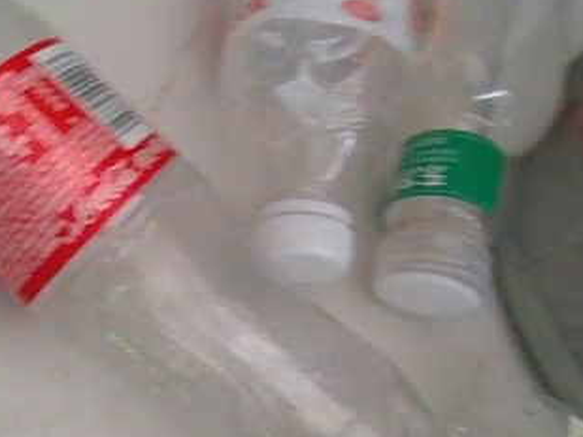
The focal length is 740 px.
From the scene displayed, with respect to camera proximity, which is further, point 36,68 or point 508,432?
point 508,432

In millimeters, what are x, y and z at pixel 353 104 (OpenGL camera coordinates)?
(20, 36, -244)

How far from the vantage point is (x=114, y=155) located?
19.2cm

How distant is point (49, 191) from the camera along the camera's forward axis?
0.184m

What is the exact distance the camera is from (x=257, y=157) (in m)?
0.260

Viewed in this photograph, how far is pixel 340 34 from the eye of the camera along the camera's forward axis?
0.244 meters

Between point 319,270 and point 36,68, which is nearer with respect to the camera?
point 36,68

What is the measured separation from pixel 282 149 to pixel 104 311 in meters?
0.085

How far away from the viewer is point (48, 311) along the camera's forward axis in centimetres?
19.8

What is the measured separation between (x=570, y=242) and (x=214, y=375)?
0.537ft

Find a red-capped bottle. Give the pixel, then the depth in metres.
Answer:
[114, 215], 0.189 metres

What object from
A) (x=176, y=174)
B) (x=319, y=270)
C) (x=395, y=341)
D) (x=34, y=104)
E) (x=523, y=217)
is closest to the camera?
(x=34, y=104)

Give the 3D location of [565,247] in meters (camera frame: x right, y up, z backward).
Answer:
(0.108, -0.012, -0.294)

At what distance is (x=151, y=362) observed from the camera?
19.7 centimetres

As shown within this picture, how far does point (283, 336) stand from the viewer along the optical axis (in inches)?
8.23

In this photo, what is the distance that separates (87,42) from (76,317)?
0.115m

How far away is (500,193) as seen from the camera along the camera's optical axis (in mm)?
276

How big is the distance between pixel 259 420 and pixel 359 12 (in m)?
0.134
